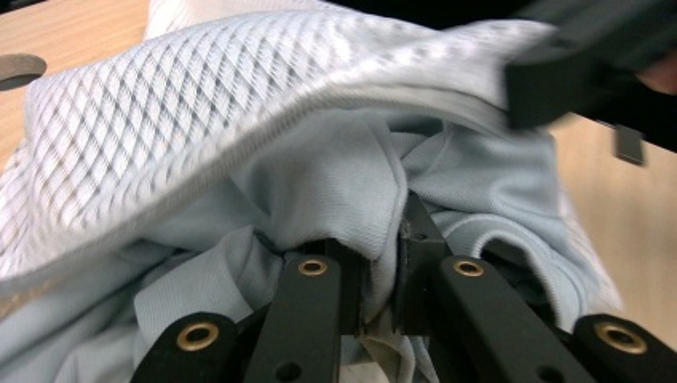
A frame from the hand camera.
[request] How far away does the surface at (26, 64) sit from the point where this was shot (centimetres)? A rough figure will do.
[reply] around 28cm
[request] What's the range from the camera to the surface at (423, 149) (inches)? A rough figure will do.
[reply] around 5in
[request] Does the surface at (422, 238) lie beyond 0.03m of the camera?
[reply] yes
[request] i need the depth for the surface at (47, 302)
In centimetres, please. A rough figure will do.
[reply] around 12cm
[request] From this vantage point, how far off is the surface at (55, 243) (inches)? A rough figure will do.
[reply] around 3in
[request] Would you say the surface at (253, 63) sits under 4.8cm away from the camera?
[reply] no
